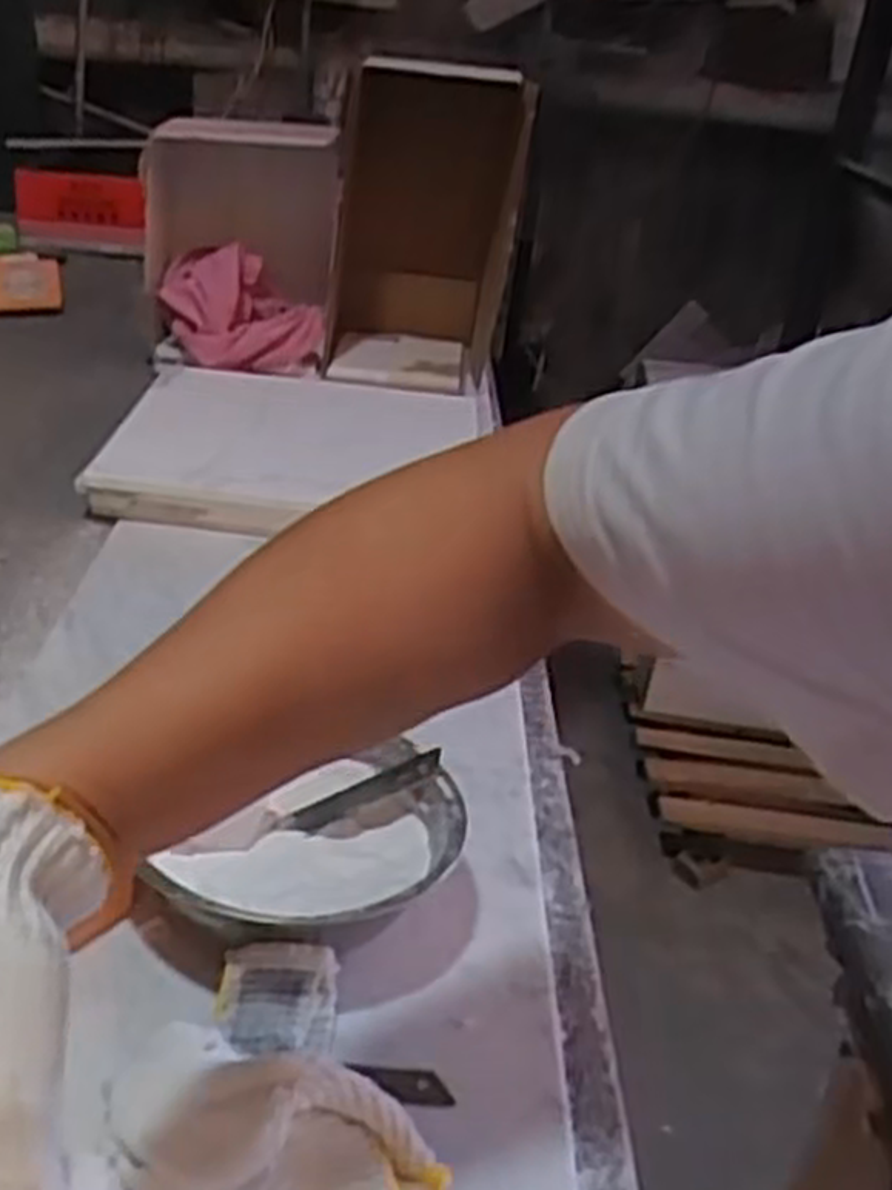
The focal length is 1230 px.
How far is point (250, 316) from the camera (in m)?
1.233
